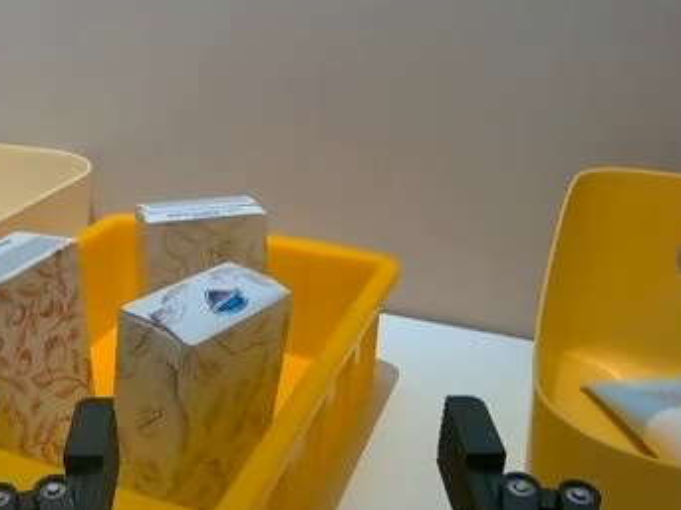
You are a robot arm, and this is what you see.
Measured in 3D, the distance from the spot at pixel (197, 147) to the cartons seen at (201, 376) is 29.1 centimetres.
From the spot at pixel (324, 124) to the spot at pixel (324, 266) it is 11.4 centimetres.
Between the cartons seen at (201, 376) and the spot at pixel (167, 505), the nearer to the camera turns out to be the spot at pixel (167, 505).
